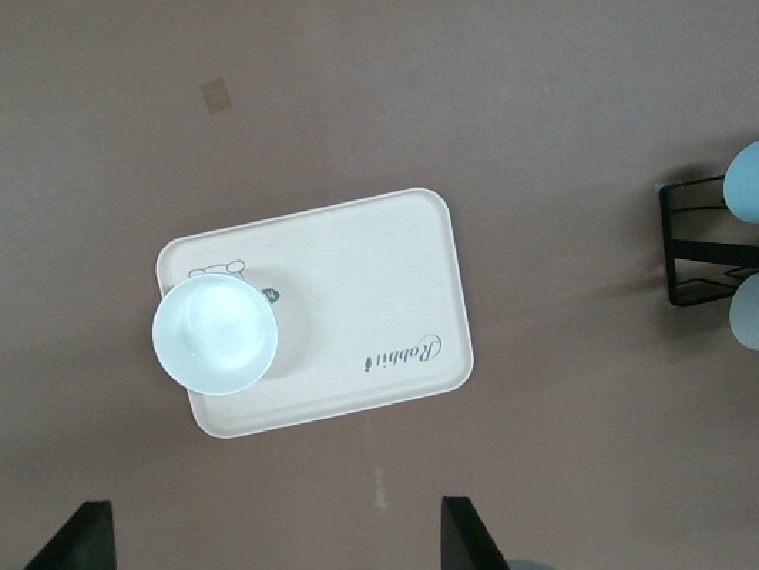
I'd like to know the width of the white bowl @ (x=214, y=325). Reply in plain English.
Answer: Probably around 11.9 cm.
From the camera, how far is the white bowl @ (x=214, y=325)? Reply in plain English.
Answer: I'd say 56.7 cm.
